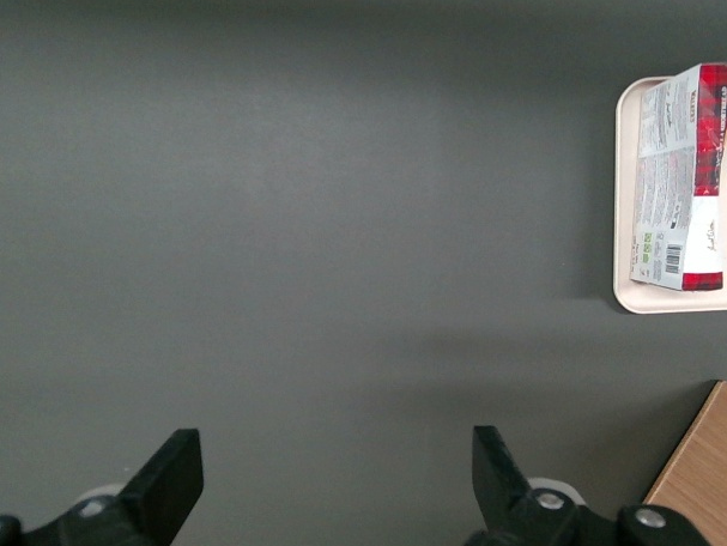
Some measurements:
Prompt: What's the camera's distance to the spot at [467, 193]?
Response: 54.1 centimeters.

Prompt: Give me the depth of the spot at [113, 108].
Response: 54.2 centimeters.

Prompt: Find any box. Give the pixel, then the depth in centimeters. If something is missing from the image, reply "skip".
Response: [682, 181], 45.5 centimeters

